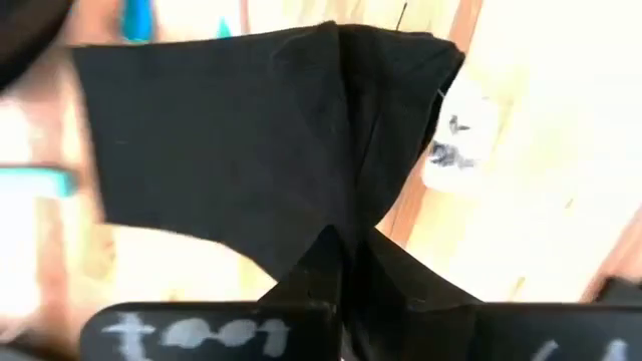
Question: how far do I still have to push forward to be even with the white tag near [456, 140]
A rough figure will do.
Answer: roughly 74 millimetres

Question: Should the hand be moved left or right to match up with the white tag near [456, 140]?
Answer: right

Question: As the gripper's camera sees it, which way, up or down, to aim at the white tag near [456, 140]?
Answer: up

